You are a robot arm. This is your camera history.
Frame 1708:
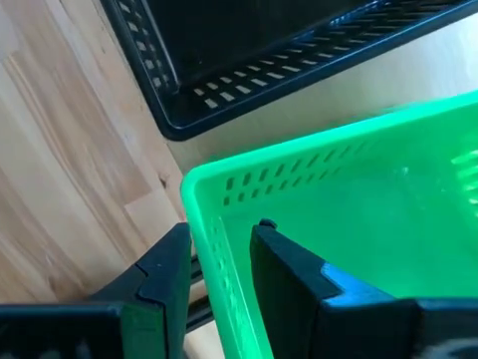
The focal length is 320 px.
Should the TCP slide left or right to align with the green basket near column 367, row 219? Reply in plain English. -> Confirmed: right.
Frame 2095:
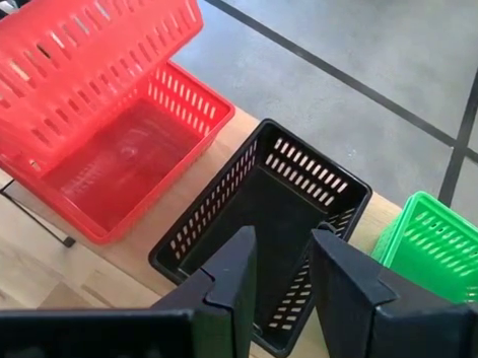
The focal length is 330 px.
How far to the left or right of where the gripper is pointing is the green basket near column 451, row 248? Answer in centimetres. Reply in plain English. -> Probably 16.8 cm to the right.
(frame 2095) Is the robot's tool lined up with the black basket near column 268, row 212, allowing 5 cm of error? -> no
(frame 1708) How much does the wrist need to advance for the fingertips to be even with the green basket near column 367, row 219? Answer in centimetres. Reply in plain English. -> 5.2 cm ahead.
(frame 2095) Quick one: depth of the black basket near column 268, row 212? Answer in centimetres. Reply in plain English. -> Estimated at 31.3 cm.
